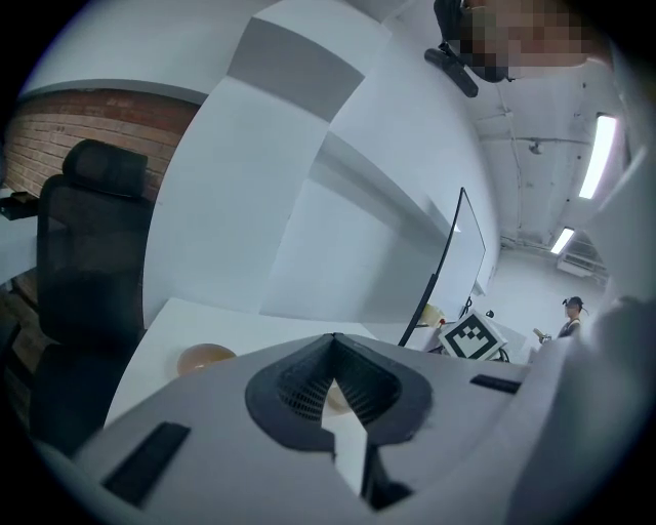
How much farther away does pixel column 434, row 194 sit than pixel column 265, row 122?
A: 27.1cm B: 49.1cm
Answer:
B: 49.1cm
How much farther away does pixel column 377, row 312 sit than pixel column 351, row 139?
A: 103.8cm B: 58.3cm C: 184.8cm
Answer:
B: 58.3cm
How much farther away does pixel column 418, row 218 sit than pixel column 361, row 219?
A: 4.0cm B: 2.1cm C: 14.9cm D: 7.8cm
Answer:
C: 14.9cm
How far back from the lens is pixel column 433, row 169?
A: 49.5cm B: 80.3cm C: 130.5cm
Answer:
B: 80.3cm
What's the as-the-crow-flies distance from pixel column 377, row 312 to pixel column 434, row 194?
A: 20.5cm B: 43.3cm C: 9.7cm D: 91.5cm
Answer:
D: 91.5cm
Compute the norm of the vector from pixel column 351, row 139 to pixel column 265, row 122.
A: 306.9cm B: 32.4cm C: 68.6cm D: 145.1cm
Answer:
B: 32.4cm
